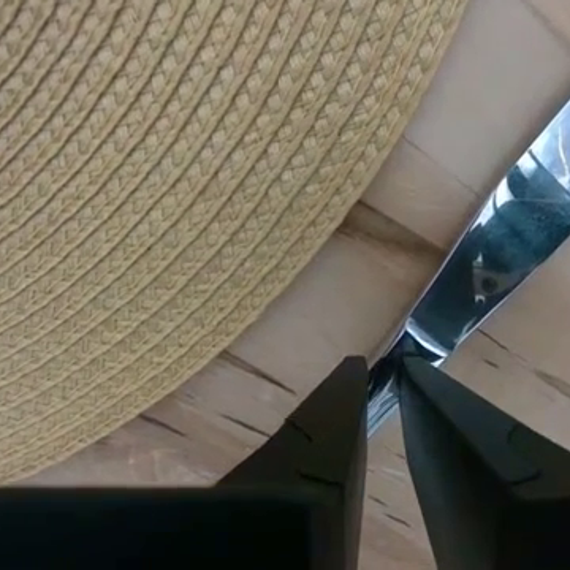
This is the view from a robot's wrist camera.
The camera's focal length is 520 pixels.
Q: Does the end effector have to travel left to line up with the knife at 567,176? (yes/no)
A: No
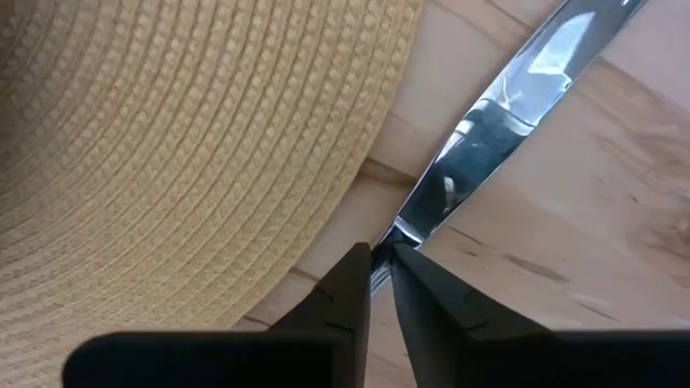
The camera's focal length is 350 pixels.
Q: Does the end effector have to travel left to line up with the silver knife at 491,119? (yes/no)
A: No
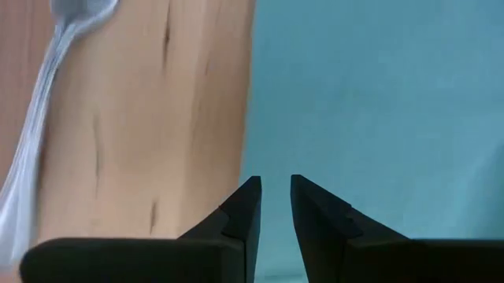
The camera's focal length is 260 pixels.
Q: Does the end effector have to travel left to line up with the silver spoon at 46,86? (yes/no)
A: Yes
